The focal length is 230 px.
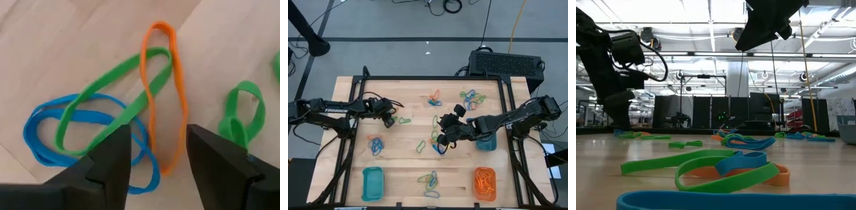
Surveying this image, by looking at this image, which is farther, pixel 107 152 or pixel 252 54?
pixel 252 54

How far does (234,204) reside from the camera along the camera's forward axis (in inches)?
2.63

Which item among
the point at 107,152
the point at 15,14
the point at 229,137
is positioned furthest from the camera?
the point at 15,14

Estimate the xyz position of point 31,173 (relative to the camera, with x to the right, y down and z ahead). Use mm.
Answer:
(-61, 39, 132)

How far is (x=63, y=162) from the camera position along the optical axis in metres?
0.13

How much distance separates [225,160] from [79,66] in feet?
0.32

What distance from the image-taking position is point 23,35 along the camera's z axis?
140 mm

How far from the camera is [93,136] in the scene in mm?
129

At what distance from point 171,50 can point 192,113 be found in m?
0.04

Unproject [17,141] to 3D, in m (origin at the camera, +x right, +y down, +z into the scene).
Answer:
(-0.072, 0.021, 0.135)

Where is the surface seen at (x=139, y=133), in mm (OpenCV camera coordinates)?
(-1, 15, 127)

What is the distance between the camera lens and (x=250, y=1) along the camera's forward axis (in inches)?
5.01

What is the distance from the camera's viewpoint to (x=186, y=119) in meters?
0.12

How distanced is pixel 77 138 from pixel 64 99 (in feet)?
0.07

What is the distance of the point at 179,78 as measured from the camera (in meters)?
0.13

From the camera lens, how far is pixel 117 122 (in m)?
0.13

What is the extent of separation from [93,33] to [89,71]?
0.02 meters

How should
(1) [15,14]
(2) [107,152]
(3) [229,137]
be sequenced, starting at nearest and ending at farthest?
(2) [107,152]
(3) [229,137]
(1) [15,14]

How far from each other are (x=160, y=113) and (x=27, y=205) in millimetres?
97

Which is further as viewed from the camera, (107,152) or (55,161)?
(55,161)

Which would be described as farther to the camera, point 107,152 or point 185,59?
point 185,59

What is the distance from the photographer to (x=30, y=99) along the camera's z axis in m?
0.14

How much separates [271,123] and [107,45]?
0.10m
